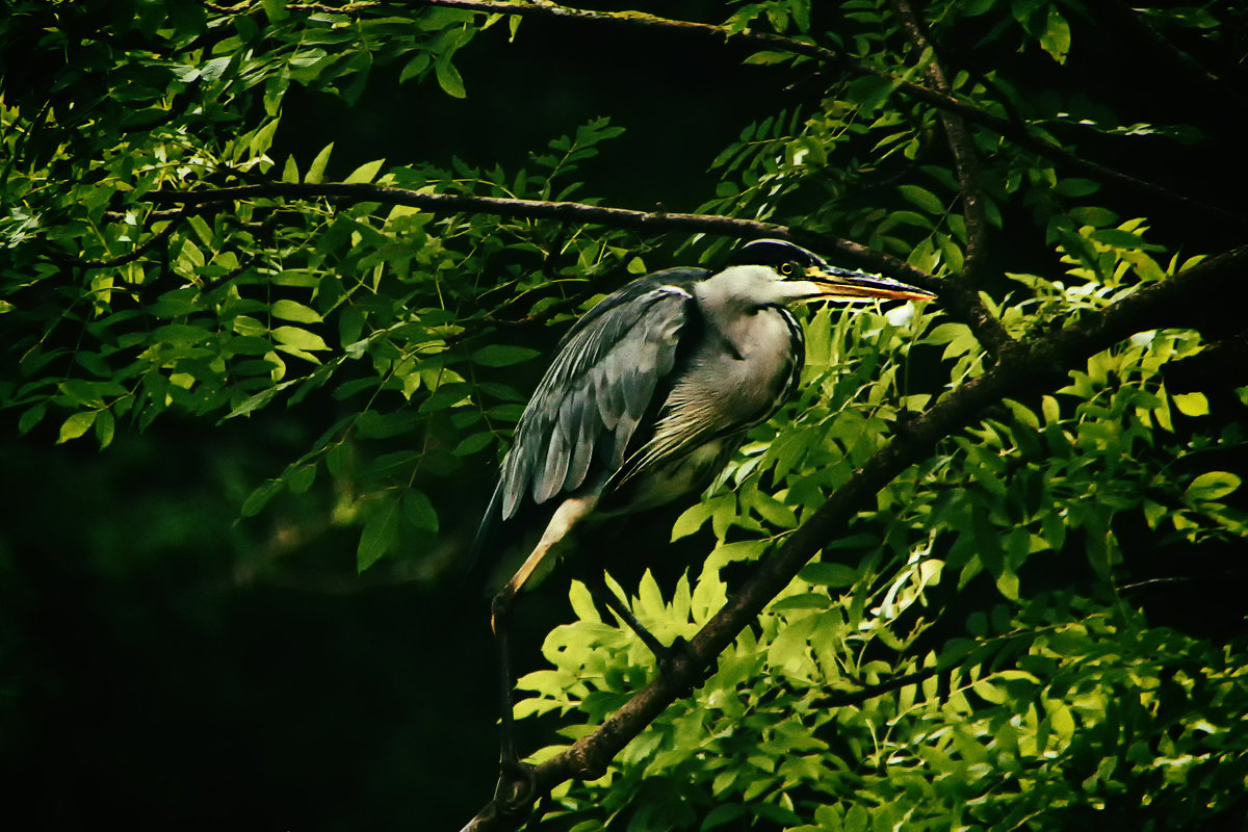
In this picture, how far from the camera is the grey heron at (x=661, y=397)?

Approximately 171.8 centimeters.

